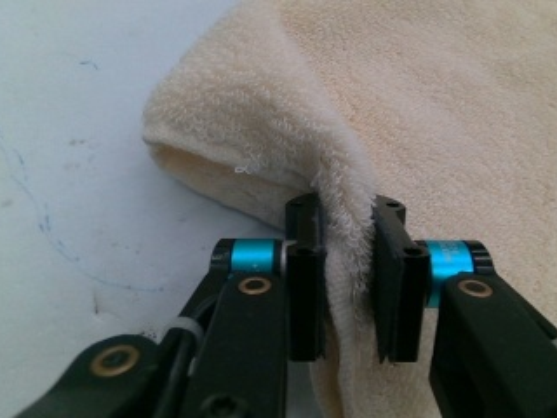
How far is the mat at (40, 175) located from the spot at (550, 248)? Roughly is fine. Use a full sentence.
The vector from the mat at (40, 175) to the spot at (550, 248) has a length of 163 millimeters.
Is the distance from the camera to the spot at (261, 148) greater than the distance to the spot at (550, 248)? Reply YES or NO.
NO
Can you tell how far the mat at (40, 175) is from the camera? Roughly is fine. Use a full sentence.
The distance between the lens and the mat at (40, 175) is 118 millimeters.
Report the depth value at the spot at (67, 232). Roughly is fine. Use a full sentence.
The range from the camera to the spot at (67, 232) is 110 millimeters.
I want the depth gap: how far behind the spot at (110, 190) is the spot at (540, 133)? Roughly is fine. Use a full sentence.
Measured from the camera, the spot at (540, 133) sits behind the spot at (110, 190) by 22 millimeters.
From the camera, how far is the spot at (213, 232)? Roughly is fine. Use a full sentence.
From where the picture was taken, the spot at (213, 232) is about 109 millimeters away.
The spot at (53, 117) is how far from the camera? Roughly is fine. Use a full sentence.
The spot at (53, 117) appears at a camera distance of 128 millimeters.
